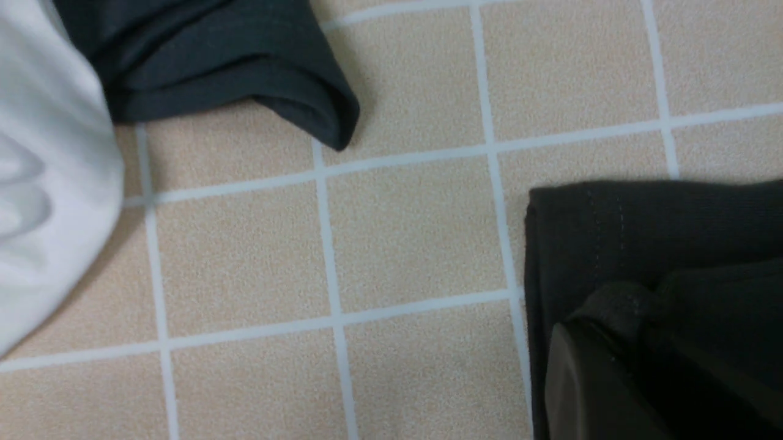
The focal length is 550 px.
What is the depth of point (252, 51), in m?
0.131
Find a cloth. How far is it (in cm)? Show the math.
Position in the image: (186, 55)
Opposite edges: (98, 75), (342, 75)
Span in the image = 342 - 98 = 244 px
Actual span ≈ 6.4 cm
Depth = focal length × actual span / span in the image = 550 × 6.4 / 244 = 14.4 cm
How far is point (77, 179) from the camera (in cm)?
13.8
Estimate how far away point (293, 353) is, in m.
0.145
